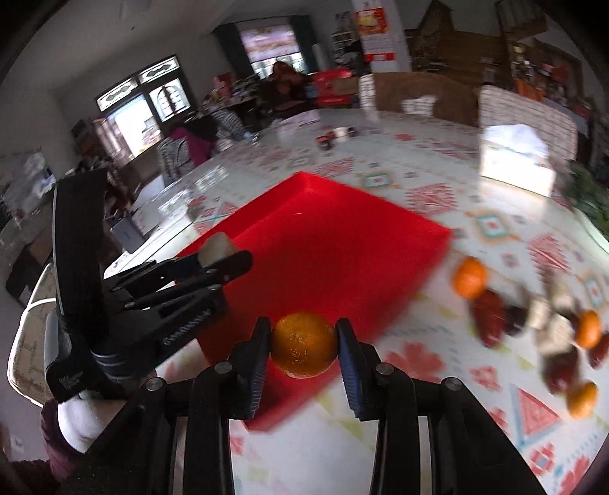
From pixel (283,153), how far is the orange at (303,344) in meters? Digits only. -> 0.502
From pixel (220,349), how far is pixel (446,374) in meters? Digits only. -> 0.196
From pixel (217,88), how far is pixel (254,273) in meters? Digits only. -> 4.534
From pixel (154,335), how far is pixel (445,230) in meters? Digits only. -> 0.234
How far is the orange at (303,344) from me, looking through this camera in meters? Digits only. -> 0.102
